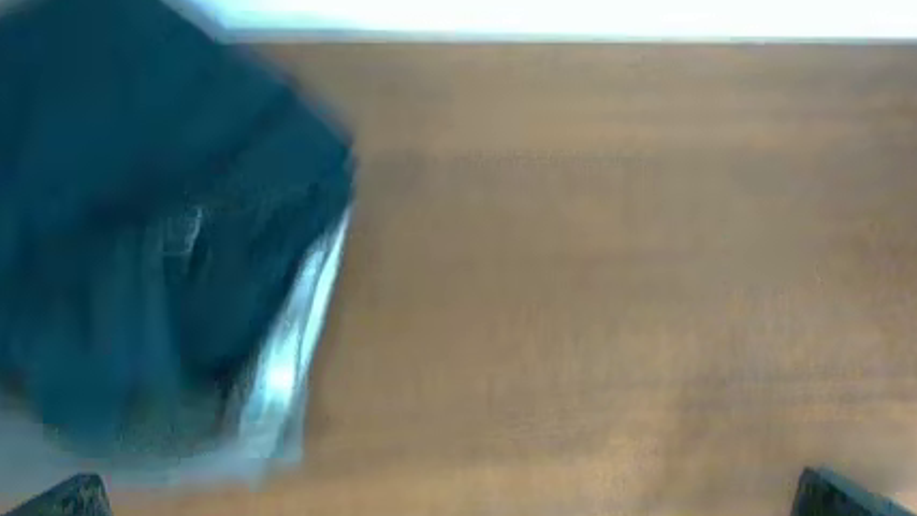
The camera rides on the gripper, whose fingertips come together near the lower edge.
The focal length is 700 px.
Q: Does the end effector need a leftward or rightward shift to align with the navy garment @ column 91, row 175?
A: Easy: left.
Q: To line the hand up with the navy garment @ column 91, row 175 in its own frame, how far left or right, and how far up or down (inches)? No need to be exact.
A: Move 8 inches left and 2 inches down.
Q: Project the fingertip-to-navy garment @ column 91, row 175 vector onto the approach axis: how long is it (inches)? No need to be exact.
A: About 12 inches, forward only.
